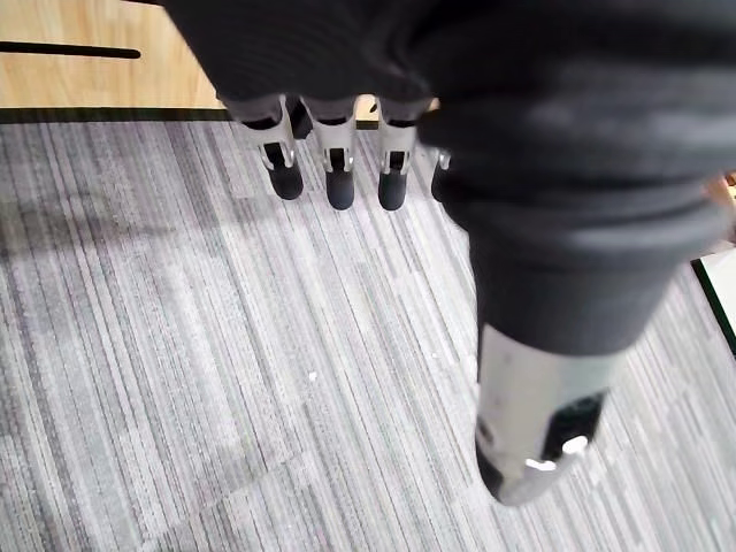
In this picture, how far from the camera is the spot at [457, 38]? 5.2 centimeters
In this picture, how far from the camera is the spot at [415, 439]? 74.9 centimeters
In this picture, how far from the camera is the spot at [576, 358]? 6.8 centimeters
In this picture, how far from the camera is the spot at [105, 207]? 58.3 centimeters
